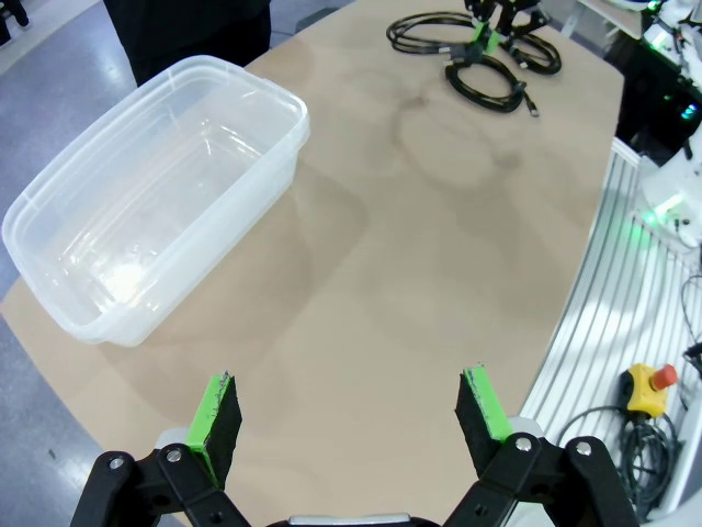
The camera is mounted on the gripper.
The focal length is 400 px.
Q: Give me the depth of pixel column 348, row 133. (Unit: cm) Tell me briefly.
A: It's roughly 53.7 centimeters from the lens.
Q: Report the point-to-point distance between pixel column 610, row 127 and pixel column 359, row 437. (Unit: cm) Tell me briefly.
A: 72.3 centimeters or so.
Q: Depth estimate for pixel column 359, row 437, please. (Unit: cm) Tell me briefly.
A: The camera is 37.5 centimeters from pixel column 359, row 437.
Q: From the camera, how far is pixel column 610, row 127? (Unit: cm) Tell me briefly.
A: It's roughly 63.2 centimeters from the lens.
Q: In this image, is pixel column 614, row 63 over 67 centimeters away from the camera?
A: Yes.
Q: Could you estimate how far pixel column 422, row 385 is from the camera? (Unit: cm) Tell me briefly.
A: Roughly 40.3 centimeters from the viewpoint.
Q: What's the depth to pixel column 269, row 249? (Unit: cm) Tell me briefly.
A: About 45.2 centimeters from the camera.
